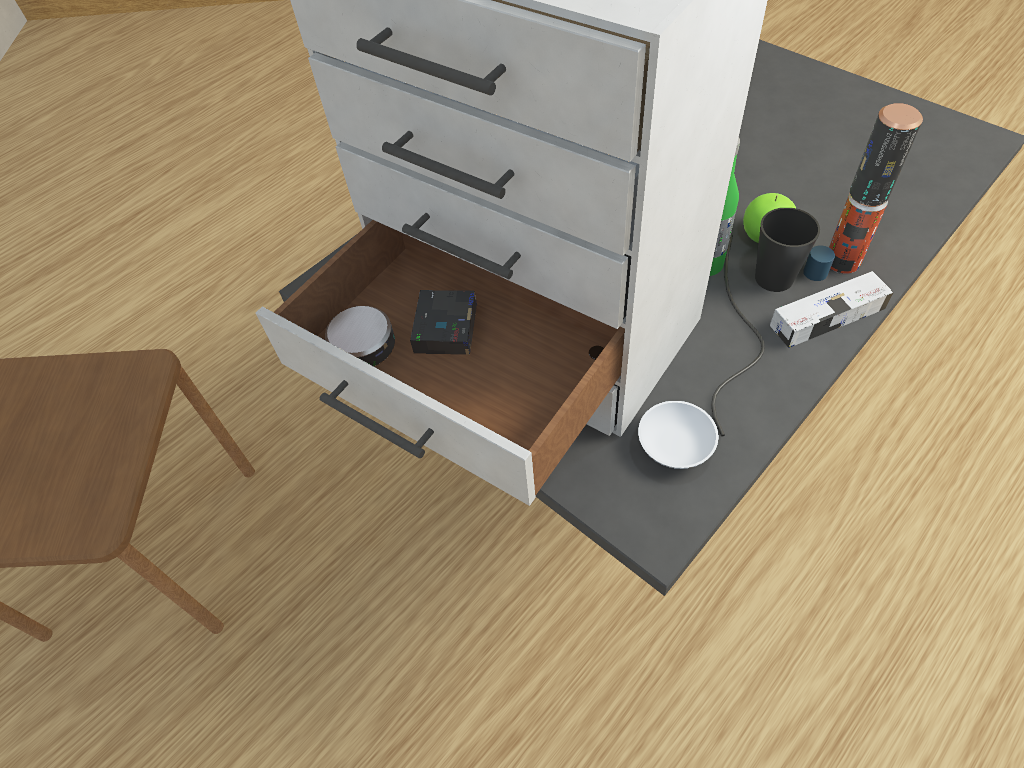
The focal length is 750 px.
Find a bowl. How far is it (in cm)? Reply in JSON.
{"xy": [678, 434], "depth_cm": 101.1}
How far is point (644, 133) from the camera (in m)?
0.63
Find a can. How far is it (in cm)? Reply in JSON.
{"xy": [854, 235], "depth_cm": 109.6}
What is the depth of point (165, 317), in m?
2.16
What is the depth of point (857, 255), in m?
1.13
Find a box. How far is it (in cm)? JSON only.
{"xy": [444, 322], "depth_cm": 96.1}
